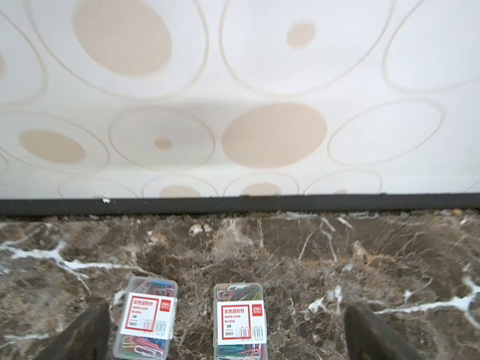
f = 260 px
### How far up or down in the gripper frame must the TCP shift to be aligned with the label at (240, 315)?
down: 5.8 inches

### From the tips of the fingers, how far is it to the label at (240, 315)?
7.2 inches

